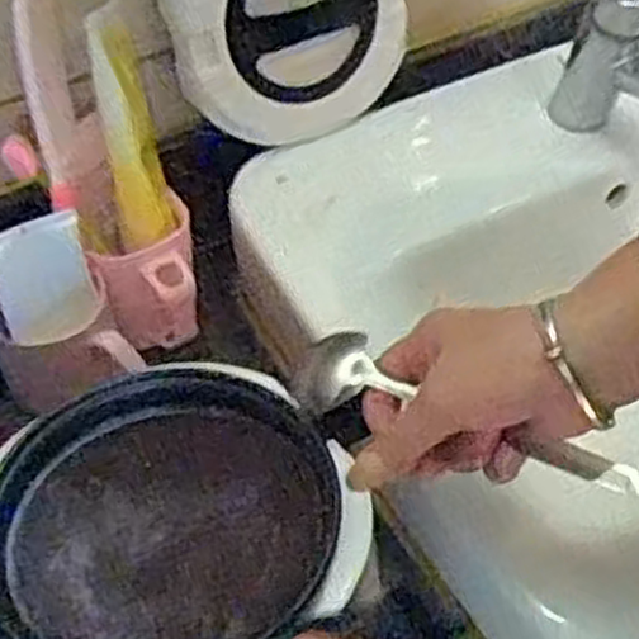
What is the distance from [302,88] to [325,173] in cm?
5.9

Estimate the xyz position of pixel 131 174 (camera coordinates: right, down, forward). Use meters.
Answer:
(-0.124, -0.095, 0.681)

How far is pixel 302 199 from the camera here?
69.0 cm

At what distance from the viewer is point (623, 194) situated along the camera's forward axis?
0.725 meters

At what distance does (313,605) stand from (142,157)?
0.370m

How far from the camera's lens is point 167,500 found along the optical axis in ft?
1.502

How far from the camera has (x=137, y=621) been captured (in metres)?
0.410

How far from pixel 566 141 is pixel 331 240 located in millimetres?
200

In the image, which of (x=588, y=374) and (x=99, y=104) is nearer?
(x=588, y=374)

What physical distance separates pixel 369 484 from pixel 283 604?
0.069m

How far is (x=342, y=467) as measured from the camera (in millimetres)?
458

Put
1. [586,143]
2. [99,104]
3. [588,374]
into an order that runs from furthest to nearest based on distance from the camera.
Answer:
[586,143], [99,104], [588,374]

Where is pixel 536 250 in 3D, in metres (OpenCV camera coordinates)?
(0.159, -0.051, 0.717)

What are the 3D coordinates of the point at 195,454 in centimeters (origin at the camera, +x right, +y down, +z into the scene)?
(-5.8, 6.4, 47.1)

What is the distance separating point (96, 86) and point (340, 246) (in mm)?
180

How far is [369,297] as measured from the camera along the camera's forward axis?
65.8 centimetres

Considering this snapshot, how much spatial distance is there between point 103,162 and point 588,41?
1.139 ft

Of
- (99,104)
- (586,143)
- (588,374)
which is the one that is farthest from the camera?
(586,143)

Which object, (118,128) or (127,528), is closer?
(127,528)

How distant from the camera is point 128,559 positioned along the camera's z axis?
1.428ft

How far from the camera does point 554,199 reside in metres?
0.703

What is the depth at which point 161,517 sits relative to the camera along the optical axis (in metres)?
0.452
